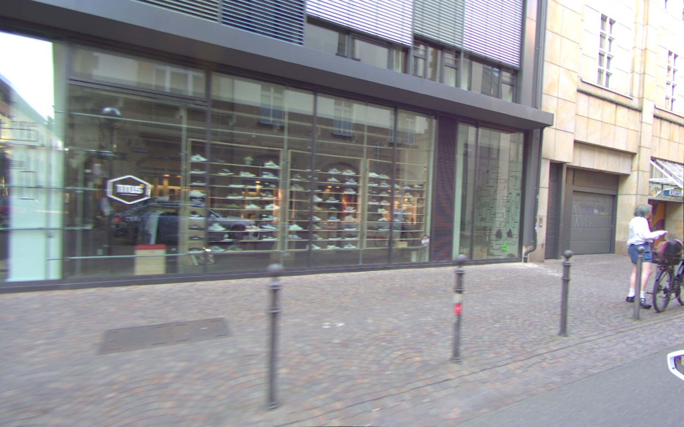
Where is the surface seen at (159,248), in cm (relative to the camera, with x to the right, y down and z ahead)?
(-325, 54, 615)

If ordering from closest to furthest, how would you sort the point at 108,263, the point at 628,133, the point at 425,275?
the point at 108,263 < the point at 425,275 < the point at 628,133

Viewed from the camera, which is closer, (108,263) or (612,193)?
(108,263)

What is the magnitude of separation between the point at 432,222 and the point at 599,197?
9.50 meters

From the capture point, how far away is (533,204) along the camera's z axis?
34.1 feet

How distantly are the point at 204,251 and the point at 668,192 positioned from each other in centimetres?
1974

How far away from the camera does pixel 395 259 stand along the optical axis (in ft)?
27.8

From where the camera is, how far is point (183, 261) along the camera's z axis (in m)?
6.23

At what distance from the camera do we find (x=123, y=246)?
5.82 metres

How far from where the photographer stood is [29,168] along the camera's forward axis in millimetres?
5496

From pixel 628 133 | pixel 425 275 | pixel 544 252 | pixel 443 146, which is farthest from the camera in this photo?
pixel 628 133

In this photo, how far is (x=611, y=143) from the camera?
42.4ft

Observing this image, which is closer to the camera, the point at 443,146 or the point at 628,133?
the point at 443,146

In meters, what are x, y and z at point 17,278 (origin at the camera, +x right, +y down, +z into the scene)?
(-5.06, 0.93, 5.43)

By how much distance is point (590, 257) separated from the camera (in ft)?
39.0

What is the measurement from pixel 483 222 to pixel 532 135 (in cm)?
298

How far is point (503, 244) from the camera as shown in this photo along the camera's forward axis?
35.7ft

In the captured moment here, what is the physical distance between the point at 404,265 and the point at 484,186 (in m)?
5.06

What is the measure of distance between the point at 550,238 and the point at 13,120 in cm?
1380

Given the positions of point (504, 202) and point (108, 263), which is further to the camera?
point (504, 202)

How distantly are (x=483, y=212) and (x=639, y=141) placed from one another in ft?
24.8

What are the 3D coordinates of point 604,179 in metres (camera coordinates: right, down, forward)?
(10.24, -1.38, 13.84)

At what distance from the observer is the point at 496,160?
37.3 ft
